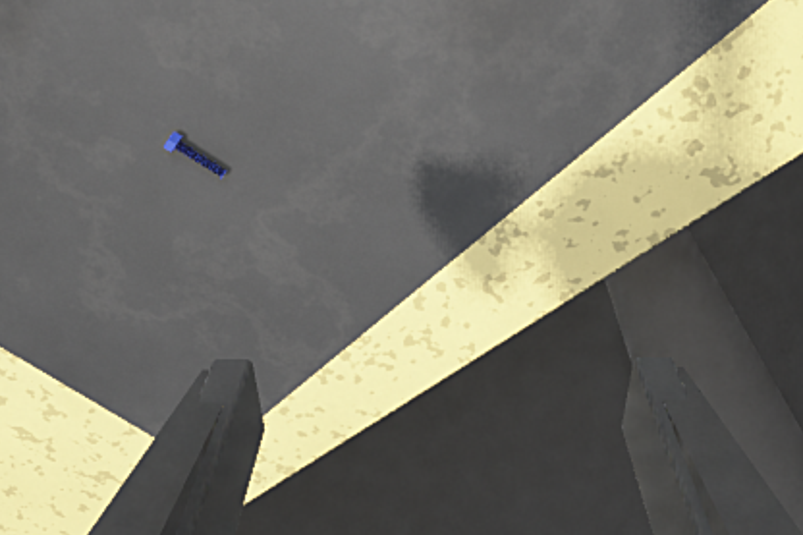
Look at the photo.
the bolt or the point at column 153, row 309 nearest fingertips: bolt
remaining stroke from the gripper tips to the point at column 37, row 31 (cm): 12.5
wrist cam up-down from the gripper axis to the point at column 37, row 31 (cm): up 3.1
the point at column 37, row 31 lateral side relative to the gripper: left
